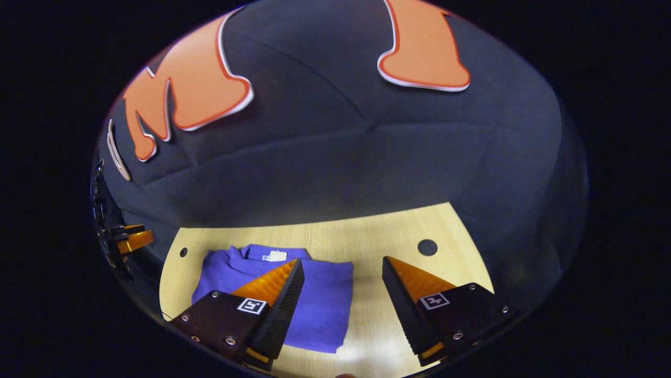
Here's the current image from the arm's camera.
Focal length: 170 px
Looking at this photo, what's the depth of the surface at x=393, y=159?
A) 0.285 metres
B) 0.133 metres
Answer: A)
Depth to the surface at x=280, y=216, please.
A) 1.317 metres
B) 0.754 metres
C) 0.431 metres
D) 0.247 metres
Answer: C)
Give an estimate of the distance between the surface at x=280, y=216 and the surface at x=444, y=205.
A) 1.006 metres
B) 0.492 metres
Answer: B)
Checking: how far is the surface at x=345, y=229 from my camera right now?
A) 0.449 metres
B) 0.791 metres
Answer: A)
